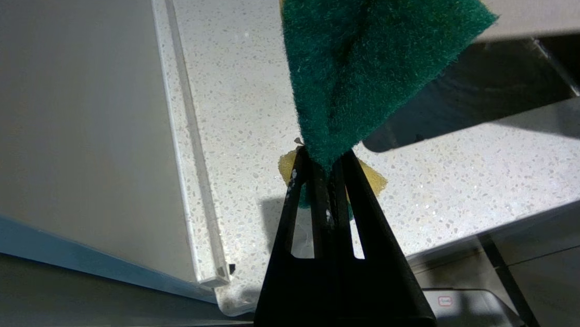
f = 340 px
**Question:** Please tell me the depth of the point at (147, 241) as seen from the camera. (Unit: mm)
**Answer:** Its depth is about 177 mm.

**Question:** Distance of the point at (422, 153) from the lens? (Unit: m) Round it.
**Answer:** Around 0.32 m.

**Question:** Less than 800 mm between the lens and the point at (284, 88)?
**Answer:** Yes

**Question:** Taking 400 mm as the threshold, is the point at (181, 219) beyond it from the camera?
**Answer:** No

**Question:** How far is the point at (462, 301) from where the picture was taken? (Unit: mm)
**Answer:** The camera is 911 mm from the point at (462, 301).

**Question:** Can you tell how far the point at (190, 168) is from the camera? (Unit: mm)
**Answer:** 283 mm from the camera.

